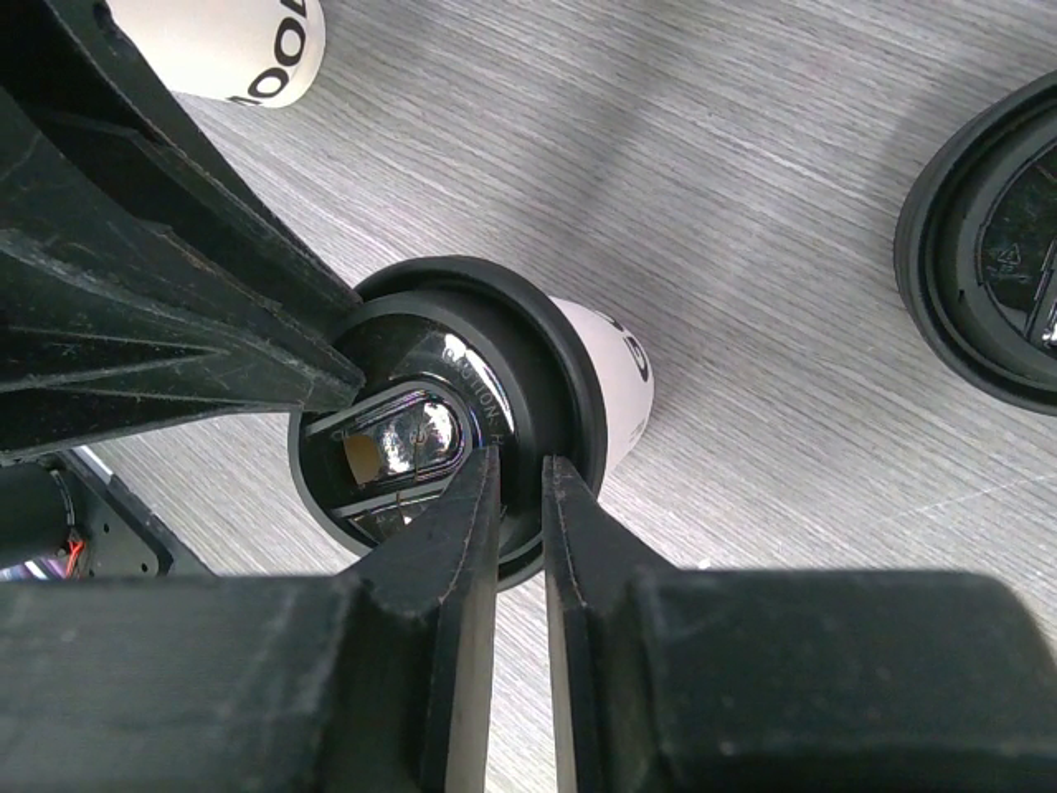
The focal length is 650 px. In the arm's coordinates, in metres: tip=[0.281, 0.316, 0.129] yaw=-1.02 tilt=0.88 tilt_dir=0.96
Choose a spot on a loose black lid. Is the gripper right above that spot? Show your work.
Loose black lid: at (991, 265)
Where the gripper would land: (615, 433)
Gap right in the image ≈ 0.100 m
Gap up in the image ≈ 0.050 m
Image right, in the arm's axes = (cos(yaw), sin(yaw)) = (cos(-1.02), sin(-1.02)) = (0.523, -0.852)
Image up, in the arm's axes = (-sin(yaw), cos(yaw)) = (0.852, 0.523)
Move = gap right * image right + gap up * image up = 0.100 * (0.523, -0.852) + 0.050 * (0.852, 0.523) = (0.095, -0.059) m
Target = tip + move = (0.281, 0.316) + (0.095, -0.059) = (0.376, 0.257) m
Length of the move = sqrt(0.095^2 + (-0.059)^2) = 0.112 m
Lined up (within 0.02 m)? 0.112 >= 0.02, so no
